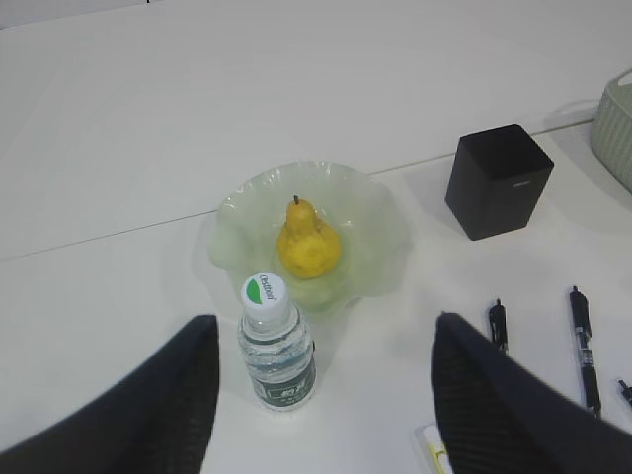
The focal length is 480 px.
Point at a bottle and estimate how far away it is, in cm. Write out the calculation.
Pixel: (273, 335)
Endpoints: (242, 352), (308, 330)
Size in the image = √((308 − 242)² + (352 − 330)²) = 70 px
Physical size ≈ 5.3 cm
Distance = focal length × physical size / size in the image = 480 × 5.3 / 70 = 36.3 cm
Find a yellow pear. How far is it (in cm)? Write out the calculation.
Pixel: (308, 244)
Endpoints: (285, 221), (329, 270)
Size in the image = √((329 − 285)² + (270 − 221)²) = 66 px
Physical size ≈ 7.0 cm
Distance = focal length × physical size / size in the image = 480 × 7.0 / 66 = 50.9 cm
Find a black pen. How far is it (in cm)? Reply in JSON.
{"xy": [578, 300], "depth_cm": 51.1}
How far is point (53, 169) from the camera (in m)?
0.692
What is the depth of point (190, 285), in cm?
55.5
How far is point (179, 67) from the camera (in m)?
0.844
